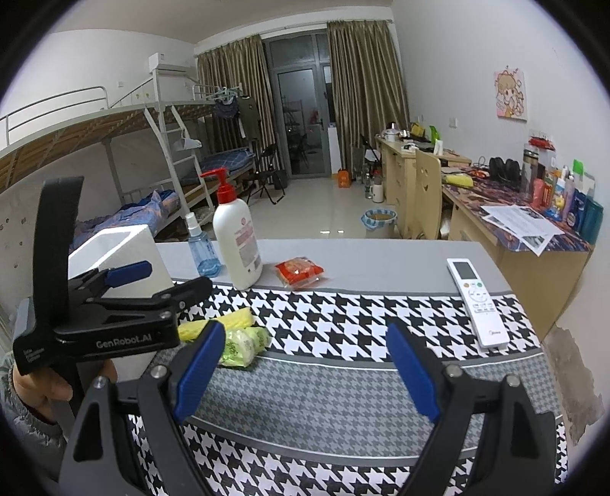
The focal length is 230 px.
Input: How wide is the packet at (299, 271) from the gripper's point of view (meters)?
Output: Looks like 0.071 meters.
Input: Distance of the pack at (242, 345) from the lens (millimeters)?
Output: 249 millimeters or so.
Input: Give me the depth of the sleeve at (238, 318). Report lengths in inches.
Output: It's 11.2 inches away.
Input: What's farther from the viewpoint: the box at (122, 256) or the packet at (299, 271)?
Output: The packet is farther.
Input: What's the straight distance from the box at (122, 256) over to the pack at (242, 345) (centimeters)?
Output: Roughly 18.8 centimeters.
